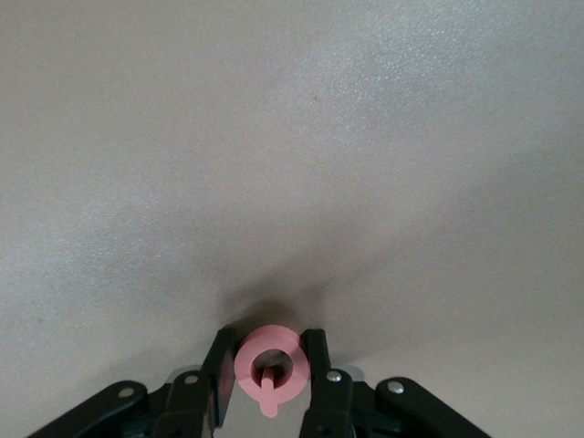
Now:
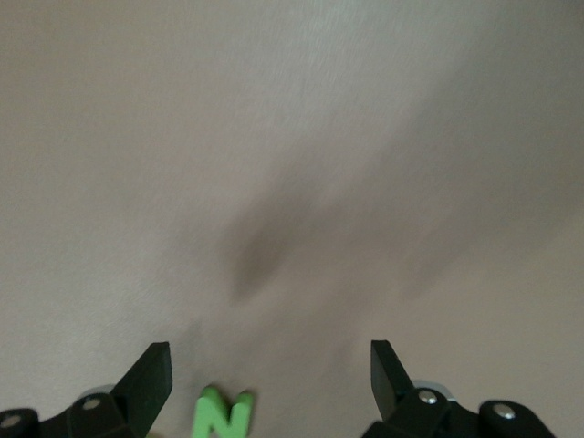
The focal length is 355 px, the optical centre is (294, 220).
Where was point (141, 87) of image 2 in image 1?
[430, 79]
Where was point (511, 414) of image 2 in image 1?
on the gripper
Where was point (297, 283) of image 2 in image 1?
[495, 364]
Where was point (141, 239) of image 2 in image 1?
[345, 250]
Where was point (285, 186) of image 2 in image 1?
[535, 255]
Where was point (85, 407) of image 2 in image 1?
on the gripper
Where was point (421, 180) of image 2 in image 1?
out of view
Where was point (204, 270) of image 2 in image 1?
[400, 312]
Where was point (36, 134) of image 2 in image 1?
[279, 80]
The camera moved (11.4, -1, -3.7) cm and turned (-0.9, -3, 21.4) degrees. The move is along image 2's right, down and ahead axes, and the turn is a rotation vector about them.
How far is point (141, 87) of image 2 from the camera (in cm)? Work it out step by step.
Match in image 1: (430, 79)
Lens distortion: small
Corrected for the turn = (430, 79) rotated by (0.9, 3, -21.4) degrees = (388, 26)
Disparity in x = 388 − 141 = 247 px
Pixels from centre = 388 − 294 = 94 px
Depth = (focal length × move right − pixels from centre × move ahead) / disparity = (355 × 11.4 − 94 × (-3.7)) / 247 = (4047 − (-347.8)) / 247 = 4394.8 / 247 = 17.8 cm
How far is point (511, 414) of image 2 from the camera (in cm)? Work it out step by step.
Match in image 1: it moves with the camera, so can't triangulate
Estimated depth ≈ 9.3 cm
